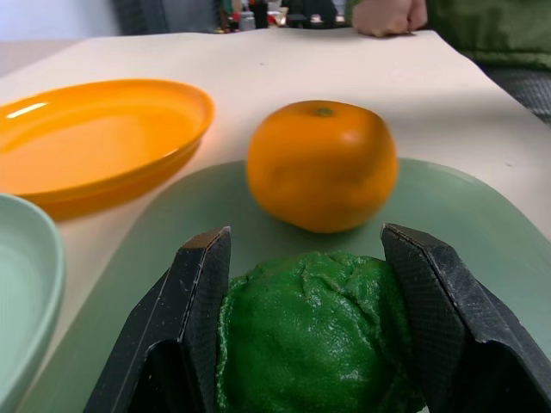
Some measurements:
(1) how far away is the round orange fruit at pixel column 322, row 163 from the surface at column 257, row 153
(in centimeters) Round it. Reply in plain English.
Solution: The surface at column 257, row 153 and the round orange fruit at pixel column 322, row 163 sit about 3 centimeters from each other.
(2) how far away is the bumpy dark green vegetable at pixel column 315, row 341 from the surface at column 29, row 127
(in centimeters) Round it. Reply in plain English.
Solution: The surface at column 29, row 127 and the bumpy dark green vegetable at pixel column 315, row 341 sit about 34 centimeters from each other.
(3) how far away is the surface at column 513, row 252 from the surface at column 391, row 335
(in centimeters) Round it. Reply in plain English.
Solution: The surface at column 391, row 335 and the surface at column 513, row 252 sit about 12 centimeters from each other.
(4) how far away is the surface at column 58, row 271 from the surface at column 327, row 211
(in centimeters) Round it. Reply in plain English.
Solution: The surface at column 327, row 211 and the surface at column 58, row 271 sit about 12 centimeters from each other.
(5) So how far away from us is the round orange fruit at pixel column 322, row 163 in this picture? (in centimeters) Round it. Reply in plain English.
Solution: The round orange fruit at pixel column 322, row 163 sits 15 centimeters from the camera.
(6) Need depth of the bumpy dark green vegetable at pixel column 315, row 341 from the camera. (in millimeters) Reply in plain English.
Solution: Measured from the camera, the bumpy dark green vegetable at pixel column 315, row 341 is 73 millimeters away.
